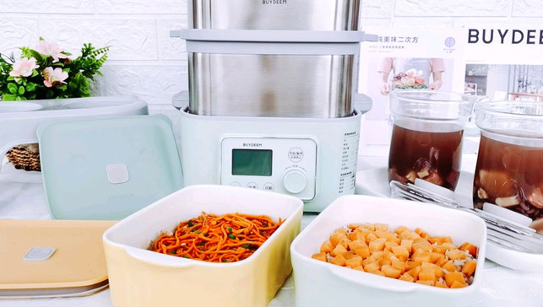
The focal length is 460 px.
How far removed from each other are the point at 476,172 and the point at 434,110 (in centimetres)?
13

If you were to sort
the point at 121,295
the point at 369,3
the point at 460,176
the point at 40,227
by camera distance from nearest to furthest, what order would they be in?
the point at 121,295 < the point at 40,227 < the point at 460,176 < the point at 369,3

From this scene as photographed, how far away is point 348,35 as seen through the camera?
0.61m

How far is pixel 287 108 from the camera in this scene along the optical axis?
2.11 feet

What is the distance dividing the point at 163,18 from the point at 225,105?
0.41m

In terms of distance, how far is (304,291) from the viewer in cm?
42

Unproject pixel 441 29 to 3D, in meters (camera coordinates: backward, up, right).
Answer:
(-0.95, 0.26, 0.35)

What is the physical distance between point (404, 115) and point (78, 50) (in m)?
0.69

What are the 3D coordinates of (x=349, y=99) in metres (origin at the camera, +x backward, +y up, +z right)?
(-0.66, 0.08, 0.11)

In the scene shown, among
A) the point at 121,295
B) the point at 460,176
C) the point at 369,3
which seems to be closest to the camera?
the point at 121,295

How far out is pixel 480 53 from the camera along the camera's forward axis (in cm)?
96

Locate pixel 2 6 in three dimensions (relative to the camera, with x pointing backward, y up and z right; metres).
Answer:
(-0.94, 0.31, -0.56)

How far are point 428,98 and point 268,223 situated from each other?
439 millimetres

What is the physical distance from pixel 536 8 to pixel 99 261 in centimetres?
95

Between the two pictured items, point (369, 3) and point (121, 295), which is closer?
point (121, 295)

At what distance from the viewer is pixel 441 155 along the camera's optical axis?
2.26ft

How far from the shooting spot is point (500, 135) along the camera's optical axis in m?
0.60

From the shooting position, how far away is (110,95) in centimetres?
101

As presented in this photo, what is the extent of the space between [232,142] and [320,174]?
13 cm

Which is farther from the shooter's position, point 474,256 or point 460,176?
point 460,176

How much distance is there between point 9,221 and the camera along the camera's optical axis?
635mm

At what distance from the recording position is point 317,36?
23.8 inches
